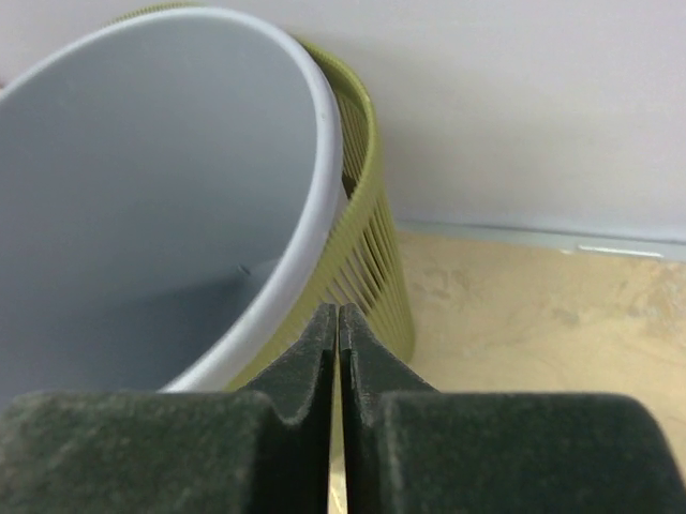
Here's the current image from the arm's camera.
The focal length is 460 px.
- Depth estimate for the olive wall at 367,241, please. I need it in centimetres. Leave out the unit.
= 22.2
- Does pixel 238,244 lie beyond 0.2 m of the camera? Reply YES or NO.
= YES.
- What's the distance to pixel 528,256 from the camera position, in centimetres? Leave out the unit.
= 46.5
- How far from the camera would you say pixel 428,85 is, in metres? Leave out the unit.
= 0.359
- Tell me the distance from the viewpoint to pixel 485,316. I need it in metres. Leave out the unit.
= 0.450
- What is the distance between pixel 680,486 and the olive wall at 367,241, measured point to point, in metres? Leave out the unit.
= 0.193
